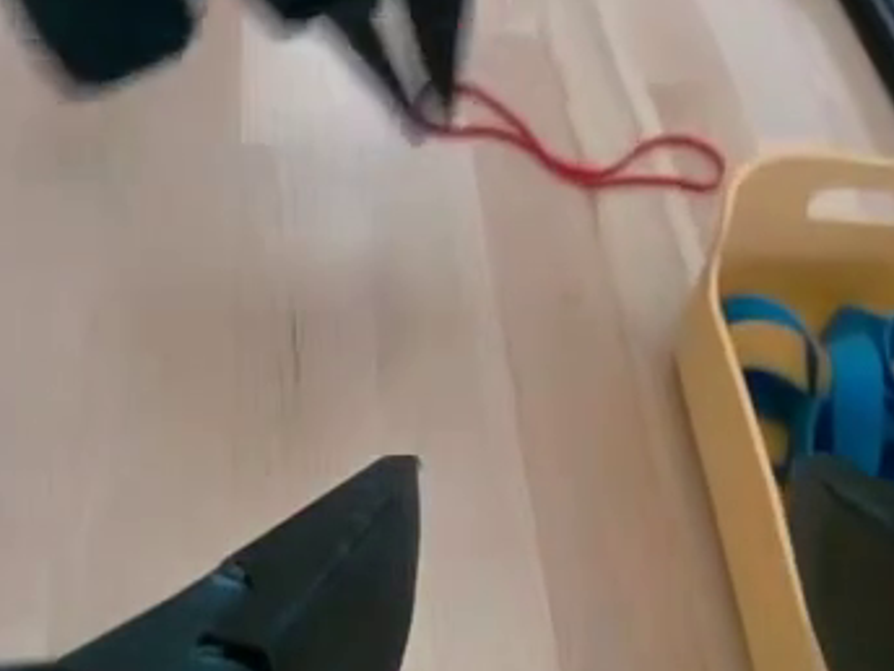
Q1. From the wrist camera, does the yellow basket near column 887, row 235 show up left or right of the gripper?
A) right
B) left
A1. A) right

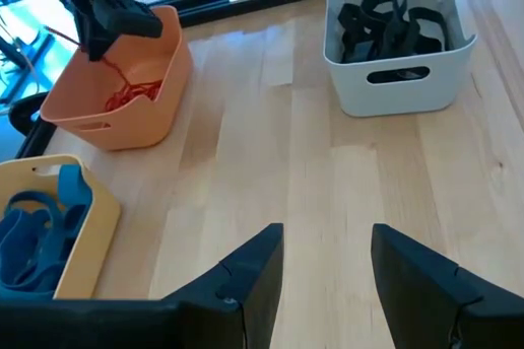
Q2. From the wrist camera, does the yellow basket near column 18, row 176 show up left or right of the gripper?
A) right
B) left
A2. B) left

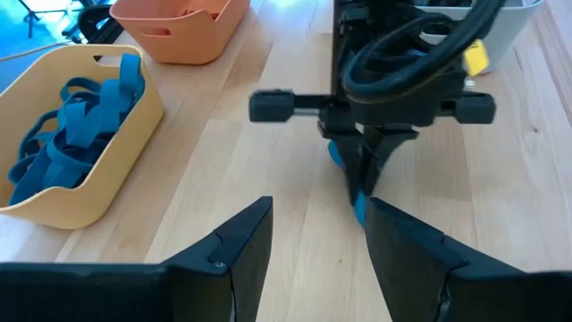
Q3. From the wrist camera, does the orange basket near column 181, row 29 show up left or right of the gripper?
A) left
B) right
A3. A) left

